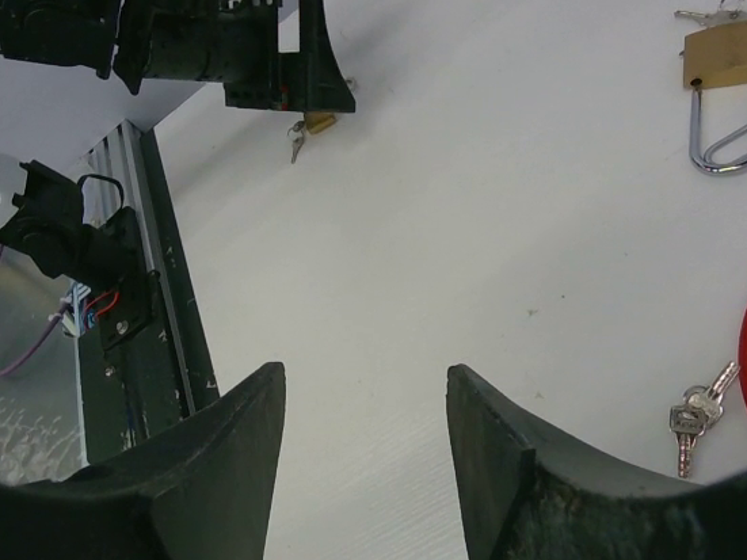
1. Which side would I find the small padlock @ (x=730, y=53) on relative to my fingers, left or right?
right
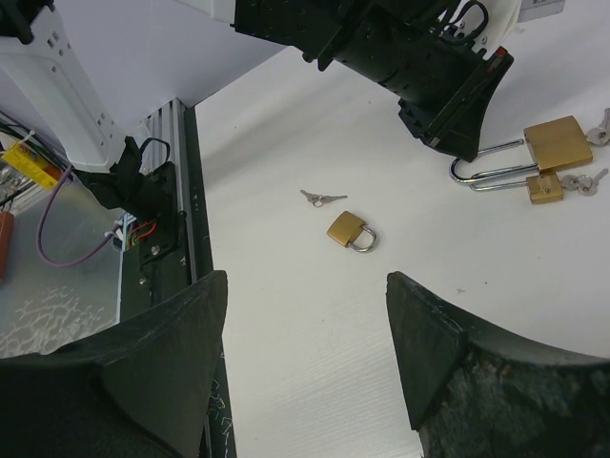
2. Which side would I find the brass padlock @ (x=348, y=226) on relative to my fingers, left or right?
right
